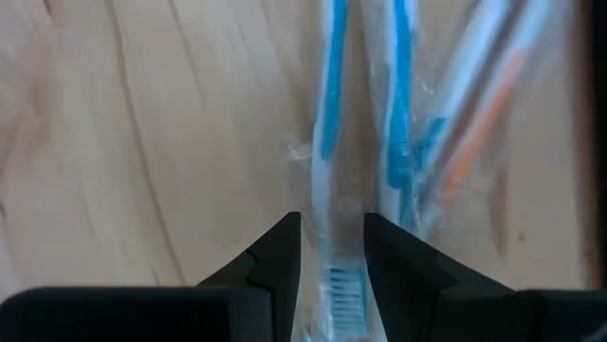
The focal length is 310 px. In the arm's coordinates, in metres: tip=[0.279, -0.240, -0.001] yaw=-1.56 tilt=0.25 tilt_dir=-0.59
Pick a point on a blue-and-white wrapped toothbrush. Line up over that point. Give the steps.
Blue-and-white wrapped toothbrush: at (326, 142)
Spot straight below the gripper: (329, 219)
Offset right in the picture: about -0.002 m
Offset up in the picture: about 0.029 m
Picture right, in the arm's axes = (cos(yaw), sin(yaw)) = (cos(-1.56), sin(-1.56)) = (0.011, -1.000)
Picture up, in the arm's axes = (-sin(yaw), cos(yaw)) = (1.000, 0.011)
Move = offset right * picture right + offset up * picture up = -0.002 * (0.011, -1.000) + 0.029 * (1.000, 0.011) = (0.029, 0.002) m
New position = tip + move = (0.279, -0.240) + (0.029, 0.002) = (0.308, -0.238) m
Distance to move = sqrt(0.029^2 + 0.002^2) = 0.029 m
Lined up before the move (within 0.02 m)? 0.029 >= 0.02, so no
